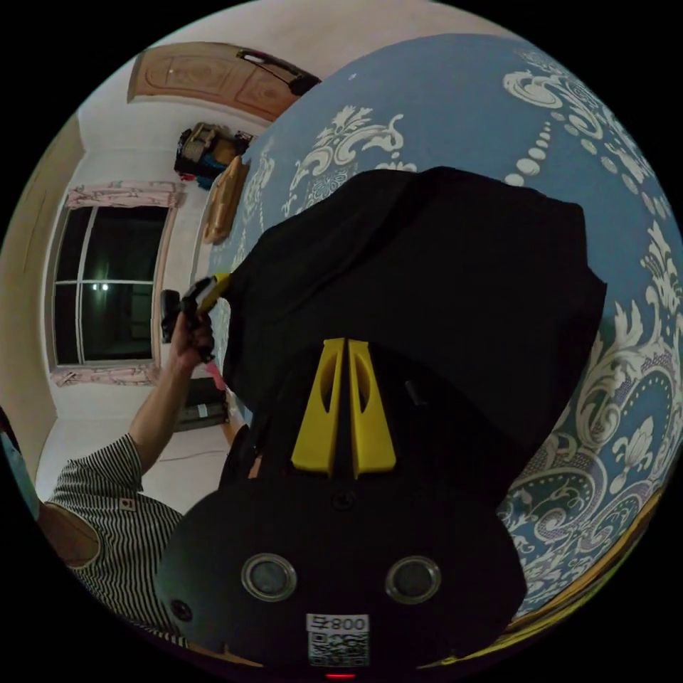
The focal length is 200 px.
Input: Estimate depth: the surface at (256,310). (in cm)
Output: roughly 35.0 cm
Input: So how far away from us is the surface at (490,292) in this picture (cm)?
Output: roughly 11.0 cm
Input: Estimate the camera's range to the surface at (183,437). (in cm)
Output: roughly 218.9 cm
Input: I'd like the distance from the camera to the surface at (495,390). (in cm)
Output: roughly 10.9 cm
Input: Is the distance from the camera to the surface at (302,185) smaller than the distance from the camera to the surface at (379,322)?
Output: no
